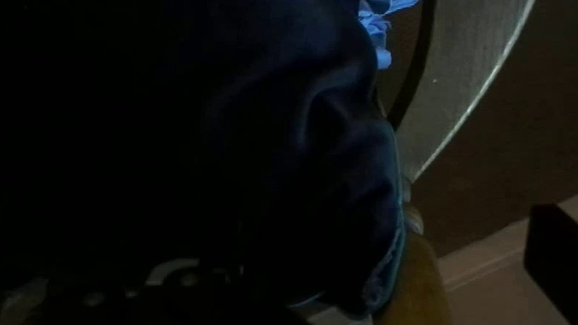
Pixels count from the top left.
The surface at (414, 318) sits 206 millimetres from the camera.
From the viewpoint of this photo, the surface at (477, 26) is 245 millimetres away.
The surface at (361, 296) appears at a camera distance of 213 millimetres.
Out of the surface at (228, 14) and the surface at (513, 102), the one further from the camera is the surface at (513, 102).
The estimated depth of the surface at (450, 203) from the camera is 963 millimetres.
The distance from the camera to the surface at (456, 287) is 925 millimetres.
